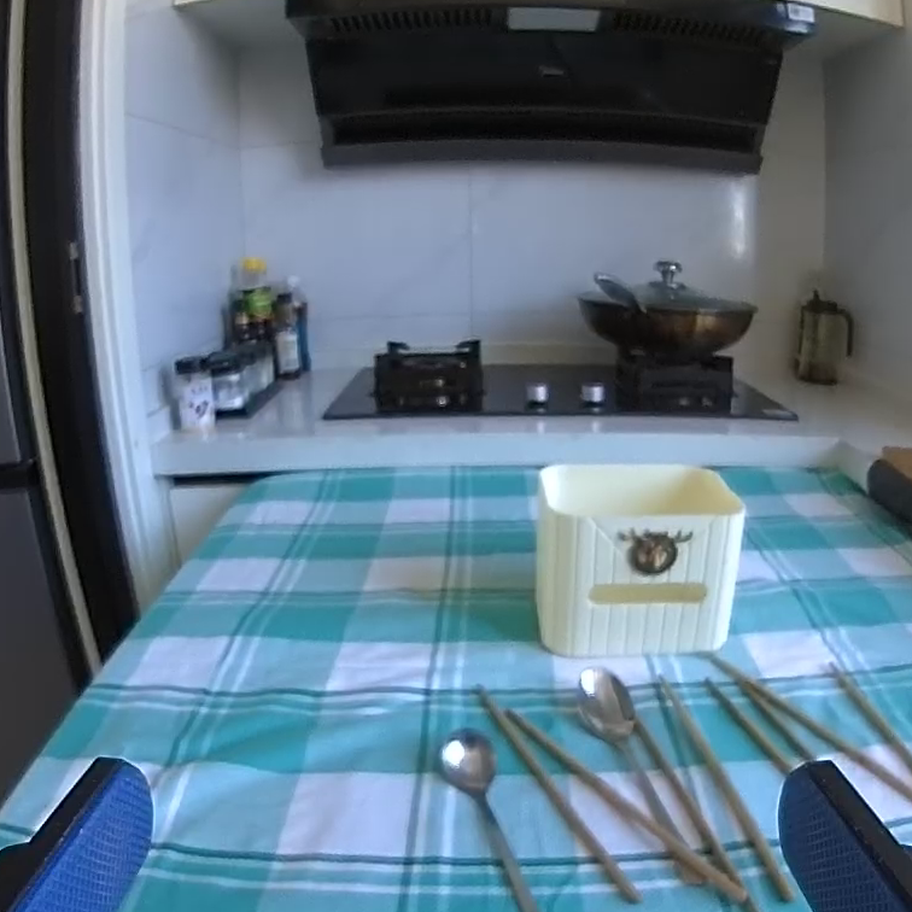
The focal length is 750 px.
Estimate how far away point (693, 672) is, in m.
0.576
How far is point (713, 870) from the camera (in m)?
0.378
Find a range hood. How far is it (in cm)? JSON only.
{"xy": [425, 68], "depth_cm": 115.1}
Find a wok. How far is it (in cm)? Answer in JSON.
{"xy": [660, 319], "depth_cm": 112.2}
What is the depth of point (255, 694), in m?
0.561
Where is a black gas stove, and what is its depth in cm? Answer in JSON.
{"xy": [411, 378], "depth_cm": 123.0}
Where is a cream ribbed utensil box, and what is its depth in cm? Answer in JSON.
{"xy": [639, 547], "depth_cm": 56.2}
